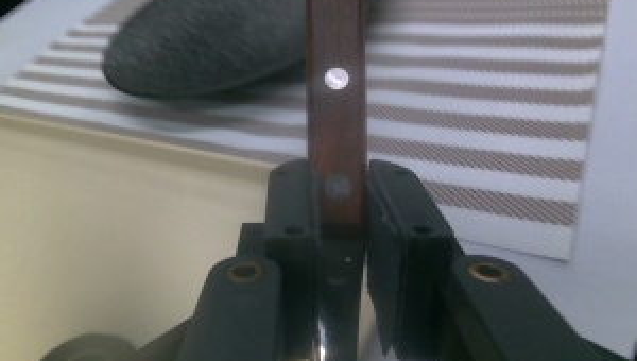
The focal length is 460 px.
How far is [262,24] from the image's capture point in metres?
0.325

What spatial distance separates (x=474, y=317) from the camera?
0.206 ft

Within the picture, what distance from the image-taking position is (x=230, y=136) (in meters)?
0.255

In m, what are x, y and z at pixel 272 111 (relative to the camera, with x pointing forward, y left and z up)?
(0.260, 0.026, 0.039)

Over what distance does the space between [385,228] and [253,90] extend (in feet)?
0.706

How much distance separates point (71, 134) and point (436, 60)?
226 mm

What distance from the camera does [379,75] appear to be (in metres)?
0.260

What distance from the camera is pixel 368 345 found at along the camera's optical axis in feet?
0.489

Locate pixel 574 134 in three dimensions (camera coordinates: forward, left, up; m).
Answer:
(0.195, -0.106, 0.019)

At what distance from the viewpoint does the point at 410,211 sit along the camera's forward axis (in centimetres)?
8.2

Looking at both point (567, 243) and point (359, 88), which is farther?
point (567, 243)

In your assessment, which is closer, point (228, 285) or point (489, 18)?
point (228, 285)

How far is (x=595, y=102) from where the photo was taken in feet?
0.671

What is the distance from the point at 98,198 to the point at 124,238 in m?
0.041

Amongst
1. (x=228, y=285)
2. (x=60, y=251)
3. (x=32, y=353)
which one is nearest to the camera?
(x=228, y=285)

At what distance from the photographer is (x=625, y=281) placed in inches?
5.89

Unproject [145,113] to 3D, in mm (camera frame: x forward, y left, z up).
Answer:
(296, 114, 44)

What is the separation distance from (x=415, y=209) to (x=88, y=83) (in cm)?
34.3

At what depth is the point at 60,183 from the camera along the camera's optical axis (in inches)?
10.27

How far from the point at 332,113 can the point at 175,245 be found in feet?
0.452

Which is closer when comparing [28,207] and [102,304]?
[102,304]

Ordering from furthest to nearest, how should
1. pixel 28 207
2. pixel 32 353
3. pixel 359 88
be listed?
pixel 28 207 → pixel 32 353 → pixel 359 88

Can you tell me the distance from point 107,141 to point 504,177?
21.4cm
